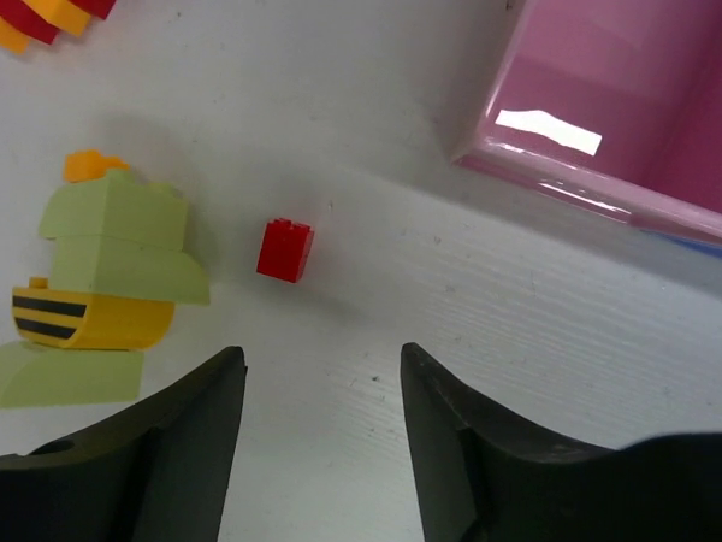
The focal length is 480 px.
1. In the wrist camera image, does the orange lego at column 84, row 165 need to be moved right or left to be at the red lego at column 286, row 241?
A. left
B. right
B
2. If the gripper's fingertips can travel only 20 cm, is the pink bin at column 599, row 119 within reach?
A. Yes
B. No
A
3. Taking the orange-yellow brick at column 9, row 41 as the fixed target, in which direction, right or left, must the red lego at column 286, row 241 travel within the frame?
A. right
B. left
B
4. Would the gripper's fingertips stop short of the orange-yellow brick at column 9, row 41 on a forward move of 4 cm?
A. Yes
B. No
A
